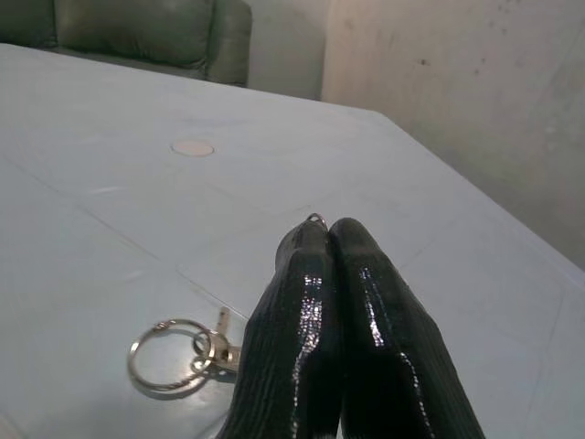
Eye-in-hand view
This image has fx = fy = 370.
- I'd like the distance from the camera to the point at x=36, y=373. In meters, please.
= 0.168
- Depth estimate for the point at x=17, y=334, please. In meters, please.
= 0.183
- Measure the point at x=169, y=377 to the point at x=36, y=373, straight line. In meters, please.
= 0.058
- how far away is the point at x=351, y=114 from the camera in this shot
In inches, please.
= 30.2
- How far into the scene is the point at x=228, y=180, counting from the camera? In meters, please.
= 0.378
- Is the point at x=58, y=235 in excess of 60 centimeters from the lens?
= No.
